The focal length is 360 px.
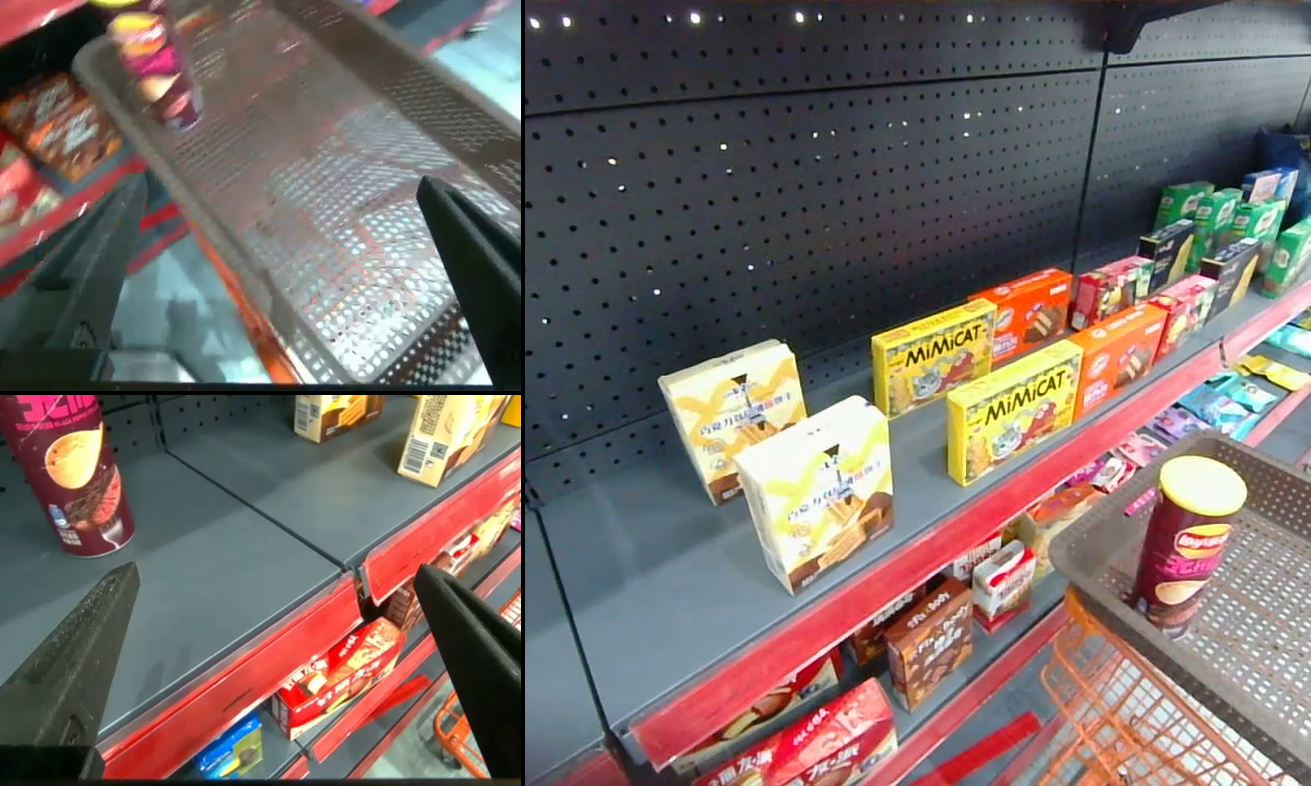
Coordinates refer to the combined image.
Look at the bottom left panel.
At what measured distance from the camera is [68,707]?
0.250 ft

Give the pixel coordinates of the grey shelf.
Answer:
(226, 558)

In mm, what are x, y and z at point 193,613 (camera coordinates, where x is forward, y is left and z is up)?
(247, 47, -16)

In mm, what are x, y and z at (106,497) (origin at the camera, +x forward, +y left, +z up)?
(269, 118, 71)

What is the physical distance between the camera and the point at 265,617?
24.5 cm

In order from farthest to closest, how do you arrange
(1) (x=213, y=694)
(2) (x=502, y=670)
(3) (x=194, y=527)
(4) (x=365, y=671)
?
(4) (x=365, y=671)
(3) (x=194, y=527)
(1) (x=213, y=694)
(2) (x=502, y=670)

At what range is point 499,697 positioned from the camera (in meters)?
0.084

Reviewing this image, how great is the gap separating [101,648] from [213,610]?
15.6 cm

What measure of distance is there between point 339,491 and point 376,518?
2.01 inches

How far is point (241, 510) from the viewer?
0.327 metres

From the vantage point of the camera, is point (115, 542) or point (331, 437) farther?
point (331, 437)

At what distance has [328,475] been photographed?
369mm

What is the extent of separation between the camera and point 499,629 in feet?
0.305

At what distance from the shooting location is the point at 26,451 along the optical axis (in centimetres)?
23.2

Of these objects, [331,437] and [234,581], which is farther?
[331,437]

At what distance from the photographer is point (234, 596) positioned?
0.257m

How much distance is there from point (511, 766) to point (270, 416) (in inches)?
18.54

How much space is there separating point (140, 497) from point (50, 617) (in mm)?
148
